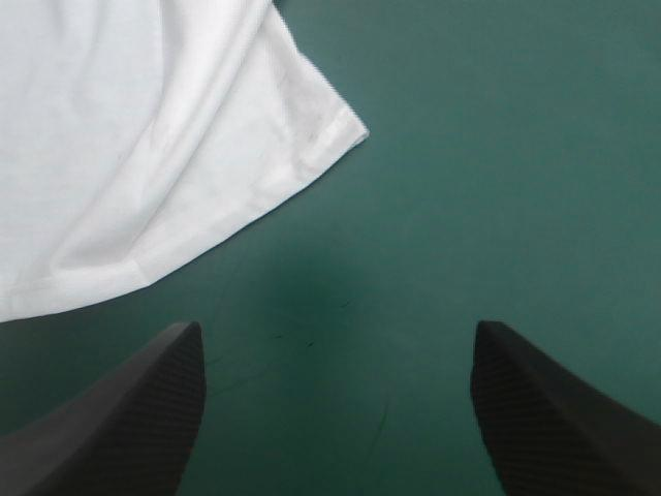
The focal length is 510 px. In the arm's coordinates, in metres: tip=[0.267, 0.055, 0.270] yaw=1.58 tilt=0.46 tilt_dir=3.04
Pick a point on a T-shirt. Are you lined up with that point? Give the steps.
T-shirt: pixel (163, 121)
Where the gripper would land: (313, 305)
Error right in the picture ≈ -0.091 m
Error up in the picture ≈ 0.108 m
Picture right, in the arm's axes = (cos(yaw), sin(yaw)) = (cos(1.58), sin(1.58)) = (-0.009, 1.000)
Picture up, in the arm's axes = (-sin(yaw), cos(yaw)) = (-1.000, -0.009)
Move = error right · picture right + error up · picture up = -0.091 · (-0.009, 1.000) + 0.108 · (-1.000, -0.009) = (-0.107, -0.092) m
New position = tip + move = (0.267, 0.055) + (-0.107, -0.092) = (0.160, -0.037) m
Distance to move = √((-0.107)² + (-0.092)²) = 0.141 m
Lined up (within 0.02 m)? 0.141 ≥ 0.02, so no
